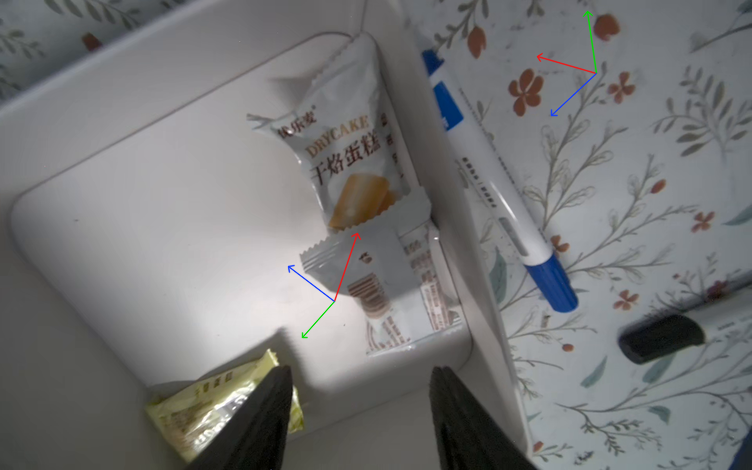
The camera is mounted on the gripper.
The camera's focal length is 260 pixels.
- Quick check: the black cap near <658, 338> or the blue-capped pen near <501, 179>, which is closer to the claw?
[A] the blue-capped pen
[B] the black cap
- A
